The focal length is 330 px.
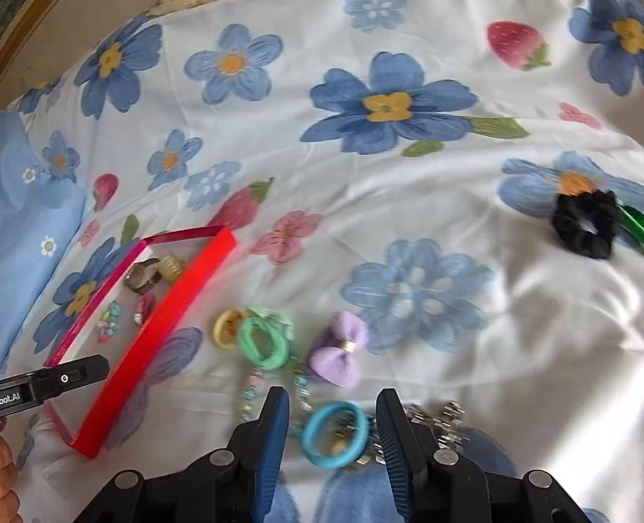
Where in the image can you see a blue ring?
(335, 434)

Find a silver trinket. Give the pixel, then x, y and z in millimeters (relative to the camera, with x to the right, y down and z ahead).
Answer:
(444, 420), at (63, 79, 142)

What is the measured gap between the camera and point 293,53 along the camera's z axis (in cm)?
48.7

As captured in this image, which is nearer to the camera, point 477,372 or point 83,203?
point 477,372

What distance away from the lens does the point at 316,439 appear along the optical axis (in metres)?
0.15

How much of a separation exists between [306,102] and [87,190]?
0.60 m

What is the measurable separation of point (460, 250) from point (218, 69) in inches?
20.72

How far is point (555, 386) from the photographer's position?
0.421 feet

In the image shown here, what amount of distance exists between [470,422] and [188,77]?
65.6cm

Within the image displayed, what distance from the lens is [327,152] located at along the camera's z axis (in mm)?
440

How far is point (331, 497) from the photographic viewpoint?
0.12 meters

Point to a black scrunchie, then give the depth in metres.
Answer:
(584,228), 0.184 metres

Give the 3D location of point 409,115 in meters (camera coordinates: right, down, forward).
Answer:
(0.129, -0.226, 0.448)

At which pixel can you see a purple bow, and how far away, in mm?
[341,346], 188 mm

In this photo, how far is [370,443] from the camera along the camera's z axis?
0.14 m

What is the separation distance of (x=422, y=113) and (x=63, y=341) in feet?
2.01

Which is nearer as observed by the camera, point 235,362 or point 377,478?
point 377,478

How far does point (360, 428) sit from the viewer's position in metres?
0.14

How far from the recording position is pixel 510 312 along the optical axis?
17.9 cm

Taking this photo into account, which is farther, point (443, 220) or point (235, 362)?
point (443, 220)

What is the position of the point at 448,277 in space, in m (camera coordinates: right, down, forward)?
(0.090, 0.009, 0.218)
